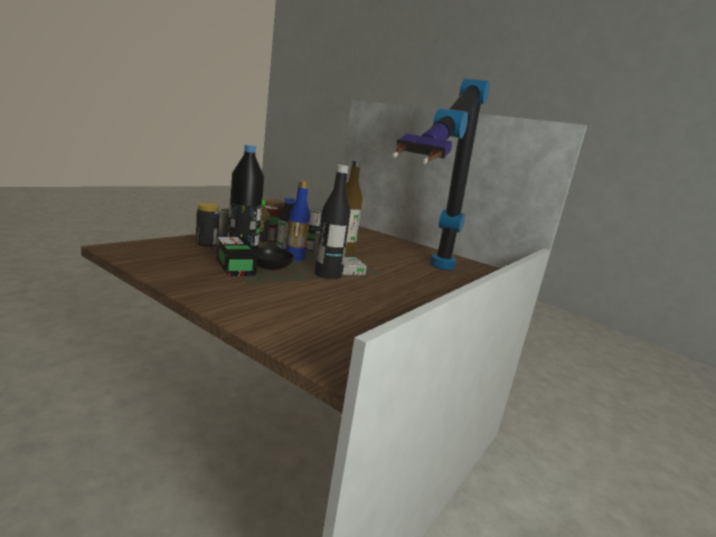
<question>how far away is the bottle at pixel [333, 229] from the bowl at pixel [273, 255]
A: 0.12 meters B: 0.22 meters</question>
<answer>B</answer>
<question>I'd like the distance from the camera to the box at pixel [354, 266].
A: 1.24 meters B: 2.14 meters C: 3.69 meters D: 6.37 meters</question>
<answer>A</answer>
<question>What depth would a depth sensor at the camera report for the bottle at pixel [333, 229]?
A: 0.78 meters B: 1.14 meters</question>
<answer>B</answer>
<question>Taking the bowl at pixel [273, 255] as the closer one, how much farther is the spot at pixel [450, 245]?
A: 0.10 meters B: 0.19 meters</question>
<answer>B</answer>
